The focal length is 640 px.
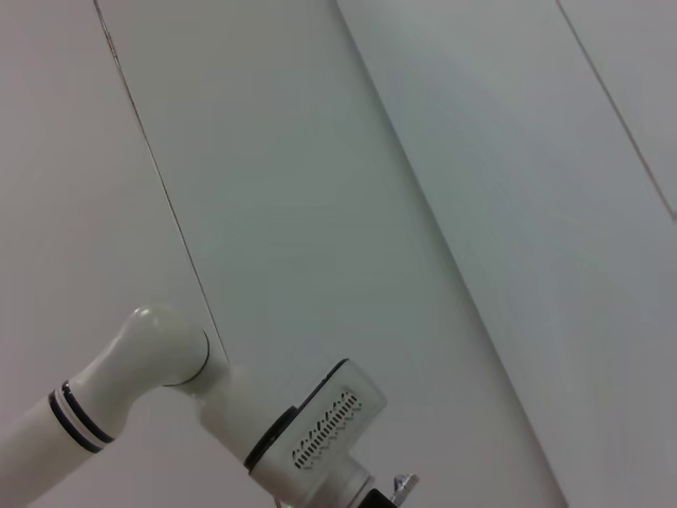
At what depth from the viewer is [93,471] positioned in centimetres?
75.6

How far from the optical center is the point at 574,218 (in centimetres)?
74.9

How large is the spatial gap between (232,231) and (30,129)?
0.286 metres

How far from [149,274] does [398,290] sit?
0.329 meters

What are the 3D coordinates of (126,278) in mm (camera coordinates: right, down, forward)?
(-279, 30, 820)

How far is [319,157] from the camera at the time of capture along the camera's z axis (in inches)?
35.51

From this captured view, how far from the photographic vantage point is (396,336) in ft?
2.835

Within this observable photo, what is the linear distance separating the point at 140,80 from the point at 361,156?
31.9 cm

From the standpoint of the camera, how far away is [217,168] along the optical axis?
0.877m

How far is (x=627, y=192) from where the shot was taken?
708mm

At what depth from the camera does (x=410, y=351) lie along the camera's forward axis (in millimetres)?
861

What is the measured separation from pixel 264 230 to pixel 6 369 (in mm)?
352

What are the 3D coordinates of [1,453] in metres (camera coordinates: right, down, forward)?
(-0.253, 0.145, 0.474)

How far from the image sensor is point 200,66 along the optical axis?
2.953ft

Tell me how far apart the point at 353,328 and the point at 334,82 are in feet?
1.156

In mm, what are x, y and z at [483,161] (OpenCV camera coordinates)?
(175, -119, 812)

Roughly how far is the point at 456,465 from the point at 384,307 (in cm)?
22.3

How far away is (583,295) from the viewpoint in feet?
2.484
